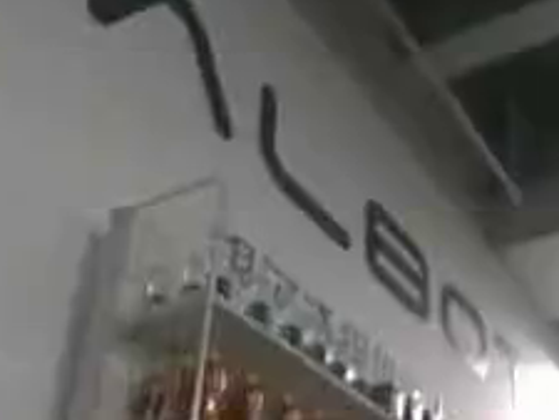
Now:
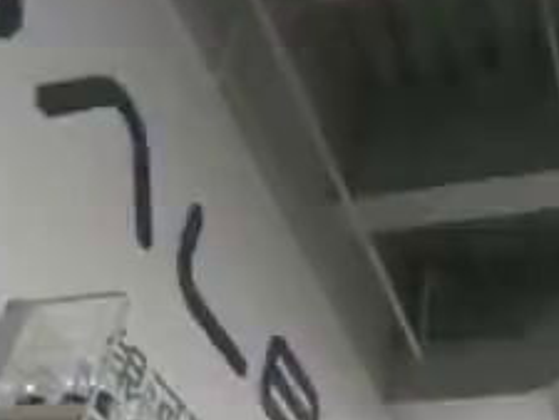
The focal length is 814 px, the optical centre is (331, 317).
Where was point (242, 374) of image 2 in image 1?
[345, 244]
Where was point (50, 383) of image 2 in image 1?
[168, 280]
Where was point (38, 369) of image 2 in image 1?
[153, 268]
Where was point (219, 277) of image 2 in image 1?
[306, 153]
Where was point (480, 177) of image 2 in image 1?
out of view
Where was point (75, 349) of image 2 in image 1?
[184, 243]
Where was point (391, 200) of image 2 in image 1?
[460, 38]
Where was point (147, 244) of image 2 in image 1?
[227, 134]
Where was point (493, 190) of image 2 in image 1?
out of view
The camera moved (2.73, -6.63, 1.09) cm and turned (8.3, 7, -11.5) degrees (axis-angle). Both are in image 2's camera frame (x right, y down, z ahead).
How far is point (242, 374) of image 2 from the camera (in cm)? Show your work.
Match in image 1: (345, 244)
Lens distortion: small
Corrected for the turn = (345, 244) rotated by (-8.3, -7, 11.5) degrees = (248, 356)
Shift in y = 356 - 374 = -18 px
Pixels from centre = 356 - 317 = 39 px
Depth = (focal length * move down - pixels from centre * move ahead) / shift = (814 * (-6.63) - 39 * 1.09) / (-18) = (-5396.82 - 42.51) / (-18) = -5439.33 / (-18) = 302.2 cm
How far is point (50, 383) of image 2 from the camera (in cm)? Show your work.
Match in image 1: (168, 280)
Lens distortion: small
Corrected for the turn = (168, 280) rotated by (-8.3, -7, 11.5) degrees = (61, 355)
Shift in y = 355 - 383 = -28 px
Pixels from centre = 355 - 317 = 38 px
Depth = (focal length * move down - pixels from centre * move ahead) / shift = (814 * (-6.63) - 38 * 1.09) / (-28) = (-5396.82 - 41.42) / (-28) = -5438.24 / (-28) = 194.2 cm
